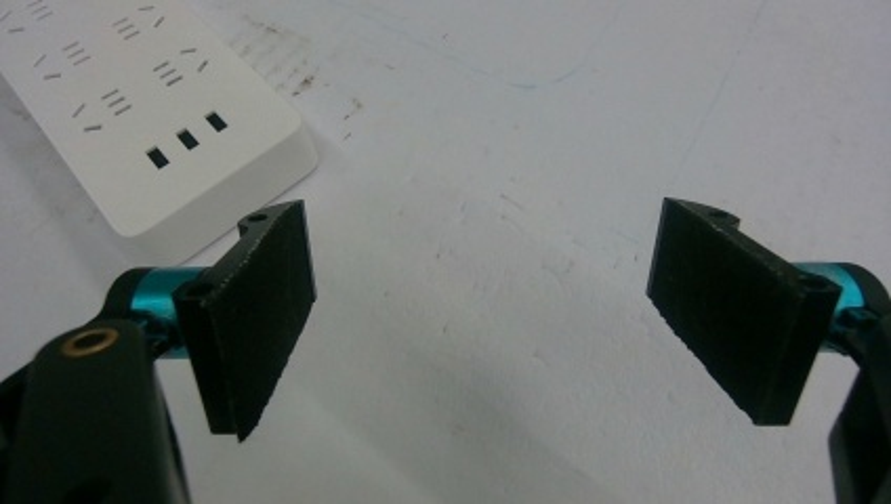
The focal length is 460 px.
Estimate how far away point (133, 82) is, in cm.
20.8
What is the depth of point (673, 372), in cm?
17.8
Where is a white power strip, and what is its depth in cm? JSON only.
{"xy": [175, 131], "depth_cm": 19.4}
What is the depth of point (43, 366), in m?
0.061
